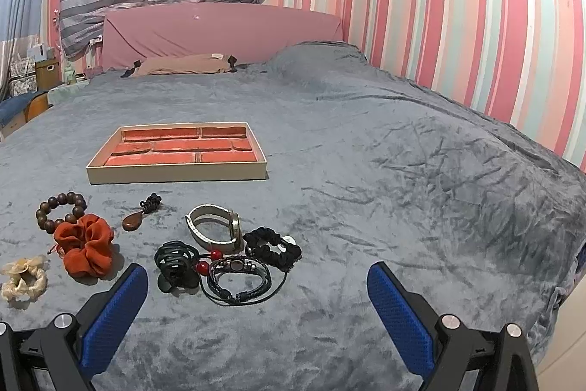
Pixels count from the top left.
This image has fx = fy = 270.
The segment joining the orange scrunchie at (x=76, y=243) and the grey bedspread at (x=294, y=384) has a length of 29 cm.
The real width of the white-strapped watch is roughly 7 cm.
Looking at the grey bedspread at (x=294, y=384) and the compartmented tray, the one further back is the compartmented tray.
